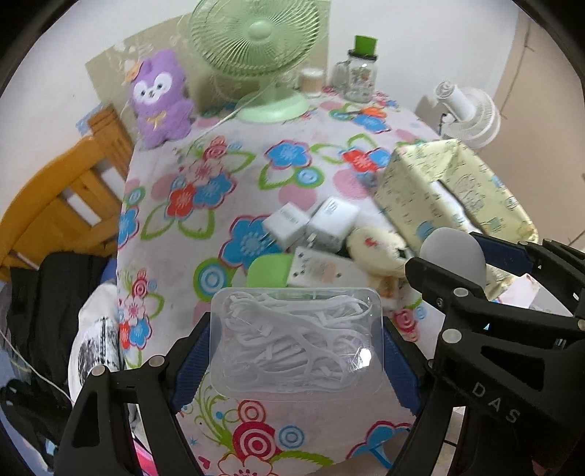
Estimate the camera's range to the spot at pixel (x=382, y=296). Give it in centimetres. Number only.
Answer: 22.5
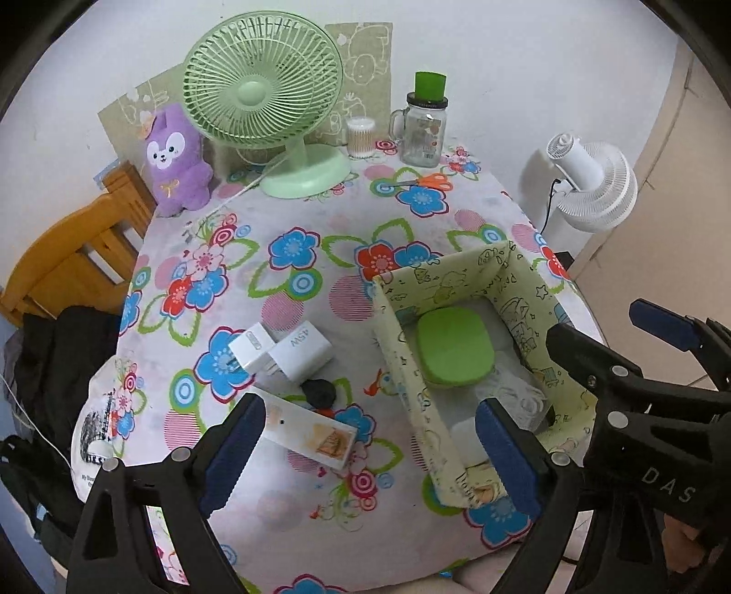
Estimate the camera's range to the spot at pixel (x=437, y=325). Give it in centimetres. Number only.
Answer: 28.3
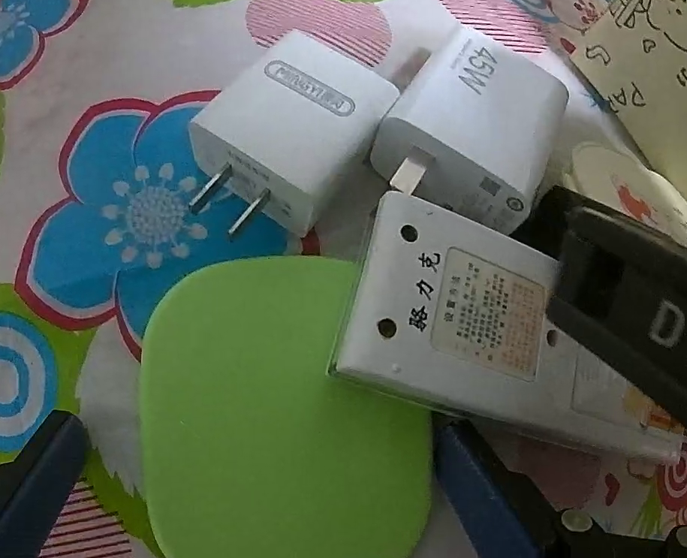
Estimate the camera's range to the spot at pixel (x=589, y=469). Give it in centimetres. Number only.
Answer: 12.5
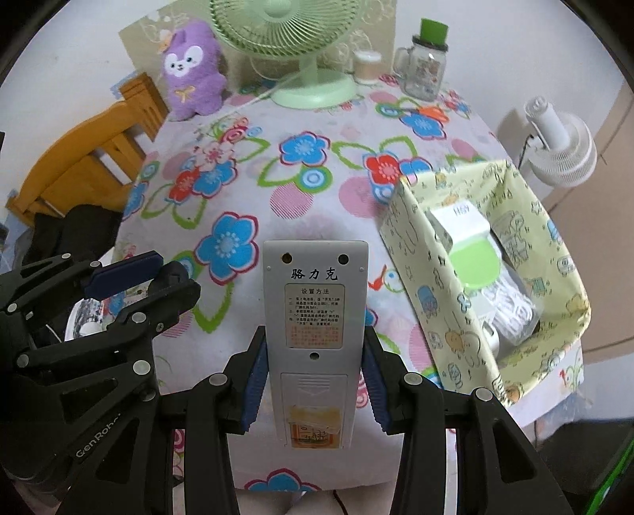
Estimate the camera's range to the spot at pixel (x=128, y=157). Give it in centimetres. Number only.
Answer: 49.6
